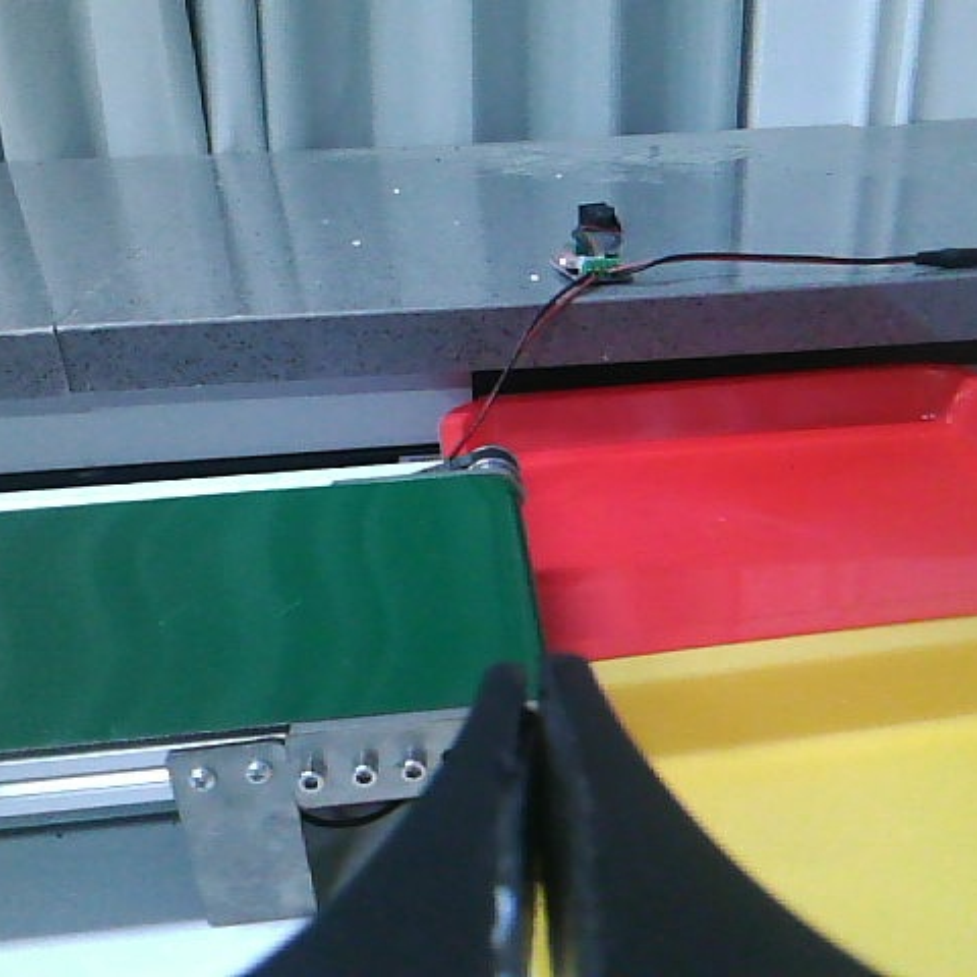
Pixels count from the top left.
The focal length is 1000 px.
The approach-axis offset between the TCP and the red tray at (748, 507) is 39.1cm.
Measured from the fingertips in the gripper frame, the yellow tray at (955, 792) lies 14.2cm to the right, 15.5cm down and 18.7cm forward.
The side of the gripper that the red tray at (748, 507) is on is the right.
